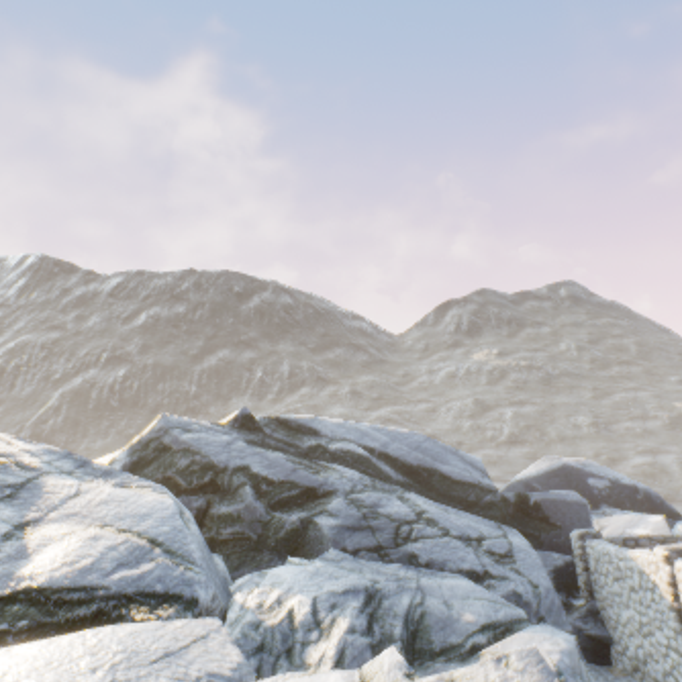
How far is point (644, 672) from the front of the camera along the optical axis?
53.9ft

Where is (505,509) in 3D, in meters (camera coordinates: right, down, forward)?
(5.15, 5.22, 21.58)

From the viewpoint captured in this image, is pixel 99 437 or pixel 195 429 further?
pixel 99 437

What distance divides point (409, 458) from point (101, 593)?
1463 centimetres

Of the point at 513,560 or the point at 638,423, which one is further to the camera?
the point at 638,423

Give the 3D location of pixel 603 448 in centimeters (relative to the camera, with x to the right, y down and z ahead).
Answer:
(2524, 1007, 6563)

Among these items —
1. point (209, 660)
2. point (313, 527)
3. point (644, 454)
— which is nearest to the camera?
point (209, 660)

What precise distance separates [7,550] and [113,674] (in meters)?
4.12

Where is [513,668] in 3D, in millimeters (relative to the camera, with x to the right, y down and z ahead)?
(1156, 2189, 4744)

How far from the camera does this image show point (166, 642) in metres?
7.22

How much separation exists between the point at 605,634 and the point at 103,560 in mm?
14401

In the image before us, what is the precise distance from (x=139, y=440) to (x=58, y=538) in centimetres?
965

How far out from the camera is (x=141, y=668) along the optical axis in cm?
645

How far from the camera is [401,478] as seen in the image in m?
21.2

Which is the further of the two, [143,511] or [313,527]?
[313,527]

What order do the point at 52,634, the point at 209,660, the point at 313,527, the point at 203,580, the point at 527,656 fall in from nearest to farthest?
1. the point at 527,656
2. the point at 209,660
3. the point at 52,634
4. the point at 203,580
5. the point at 313,527

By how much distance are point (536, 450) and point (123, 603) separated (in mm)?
62302

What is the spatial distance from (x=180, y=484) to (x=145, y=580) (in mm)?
9761

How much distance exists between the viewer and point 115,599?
857 cm

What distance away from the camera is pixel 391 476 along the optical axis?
69.3ft

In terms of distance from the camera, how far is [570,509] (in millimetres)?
22691

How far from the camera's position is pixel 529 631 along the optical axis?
37.3 feet

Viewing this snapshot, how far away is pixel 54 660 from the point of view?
6626 mm
